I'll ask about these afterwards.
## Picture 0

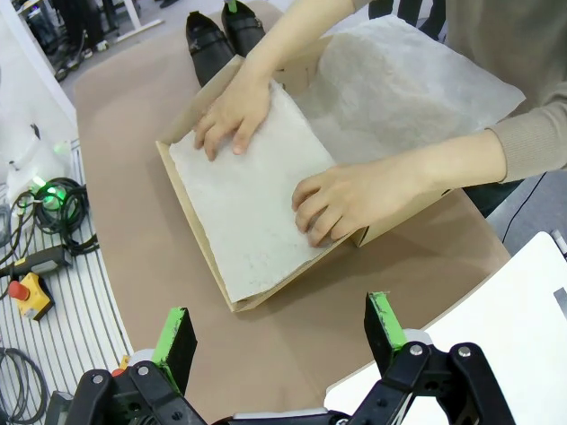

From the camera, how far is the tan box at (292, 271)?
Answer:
about 405 millimetres
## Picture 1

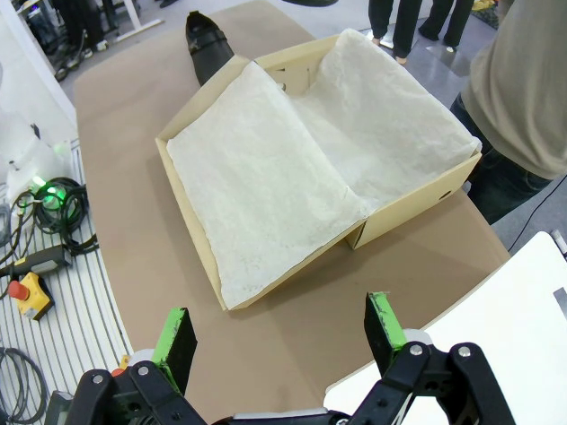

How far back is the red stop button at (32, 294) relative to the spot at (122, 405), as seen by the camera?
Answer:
about 455 millimetres
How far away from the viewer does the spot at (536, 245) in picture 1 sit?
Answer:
about 313 millimetres
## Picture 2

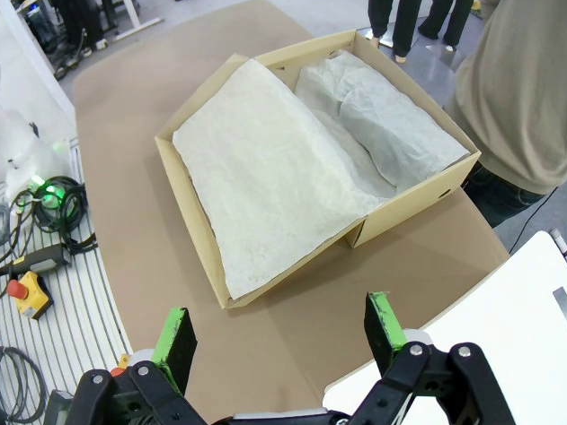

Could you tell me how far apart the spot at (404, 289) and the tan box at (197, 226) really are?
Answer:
about 317 millimetres
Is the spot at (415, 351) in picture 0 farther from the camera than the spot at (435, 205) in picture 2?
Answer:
nope
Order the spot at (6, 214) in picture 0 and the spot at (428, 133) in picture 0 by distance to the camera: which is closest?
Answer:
the spot at (428, 133) in picture 0
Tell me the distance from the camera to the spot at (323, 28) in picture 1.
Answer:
about 2203 millimetres
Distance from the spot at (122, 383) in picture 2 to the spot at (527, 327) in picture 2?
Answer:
about 429 millimetres
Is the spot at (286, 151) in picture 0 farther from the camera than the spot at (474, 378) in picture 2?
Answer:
yep
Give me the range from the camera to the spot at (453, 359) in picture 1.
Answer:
about 87 millimetres
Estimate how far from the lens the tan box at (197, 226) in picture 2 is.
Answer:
about 470 millimetres
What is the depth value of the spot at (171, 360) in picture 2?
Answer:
about 105 millimetres
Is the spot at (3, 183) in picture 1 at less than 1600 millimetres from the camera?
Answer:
yep
